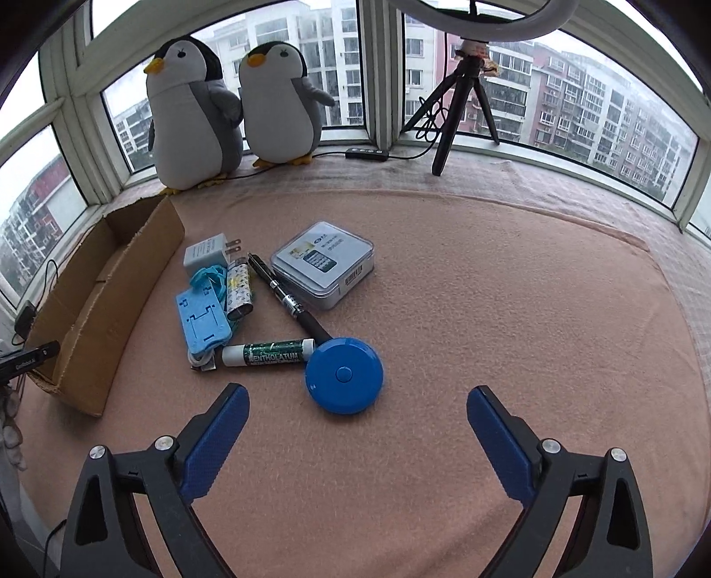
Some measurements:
**Compute the norm of the vector from the patterned small tube at pixel 239,290 to the blue round case at pixel 345,376. [centimetres]**
11.4

**How far off is the blue round case at pixel 345,376 from whoever took this picture? [centimetres]**
17.0

**Depth reading at the patterned small tube at pixel 239,290? [centimetres]**
21.1

**The white charger plug at pixel 208,254 or the point at 517,102: which one is nearer the camera?**
white charger plug at pixel 208,254

**Depth reading at the black pen at pixel 287,299? [centimetres]**
21.4

